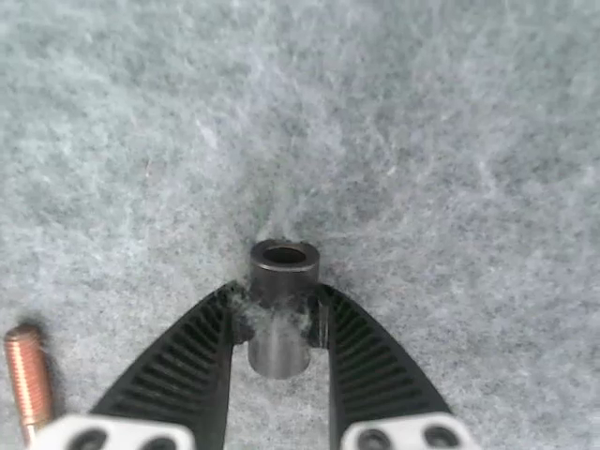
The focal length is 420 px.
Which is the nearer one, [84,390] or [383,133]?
[383,133]

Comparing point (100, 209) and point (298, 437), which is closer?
point (100, 209)

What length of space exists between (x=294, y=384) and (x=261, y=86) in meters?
0.088

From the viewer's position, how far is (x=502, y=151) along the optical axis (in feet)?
0.344

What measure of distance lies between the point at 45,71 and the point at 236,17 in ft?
0.159

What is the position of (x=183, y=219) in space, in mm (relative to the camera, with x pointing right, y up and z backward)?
(-34, 2, -115)

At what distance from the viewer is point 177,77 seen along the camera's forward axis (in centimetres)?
10.1

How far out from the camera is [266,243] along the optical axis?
4.41 inches

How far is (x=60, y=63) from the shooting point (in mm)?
101

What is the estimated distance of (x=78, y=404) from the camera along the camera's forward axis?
0.138m

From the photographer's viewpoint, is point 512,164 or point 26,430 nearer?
point 512,164

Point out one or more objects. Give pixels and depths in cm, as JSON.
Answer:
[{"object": "black sleeve", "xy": [279, 323], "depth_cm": 10.4}]

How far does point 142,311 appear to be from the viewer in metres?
0.125

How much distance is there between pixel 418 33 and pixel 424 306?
0.234 ft

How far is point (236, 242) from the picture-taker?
0.116 m

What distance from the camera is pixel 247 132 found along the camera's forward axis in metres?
0.105

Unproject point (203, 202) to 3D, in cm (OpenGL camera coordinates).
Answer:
(-2.8, 0.6, -11.3)

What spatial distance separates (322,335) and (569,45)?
89mm
